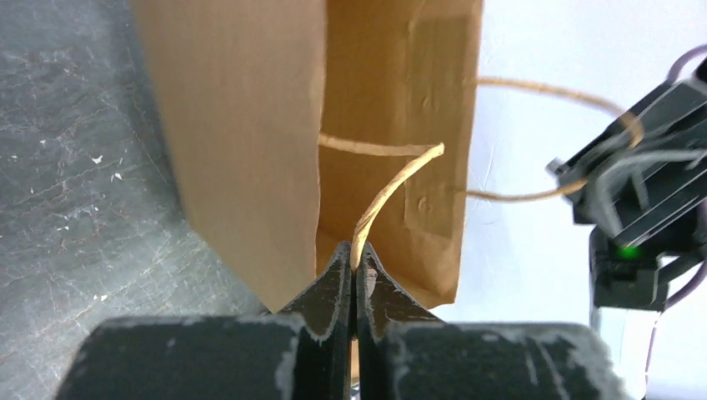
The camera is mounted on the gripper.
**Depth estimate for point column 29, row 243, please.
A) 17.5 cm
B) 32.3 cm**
B

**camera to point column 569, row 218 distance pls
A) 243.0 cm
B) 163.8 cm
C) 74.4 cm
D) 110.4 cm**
C

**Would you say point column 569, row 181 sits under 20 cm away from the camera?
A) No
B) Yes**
A

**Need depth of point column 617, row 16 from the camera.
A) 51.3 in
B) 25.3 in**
B

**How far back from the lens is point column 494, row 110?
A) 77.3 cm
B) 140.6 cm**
A

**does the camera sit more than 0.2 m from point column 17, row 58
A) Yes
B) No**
A

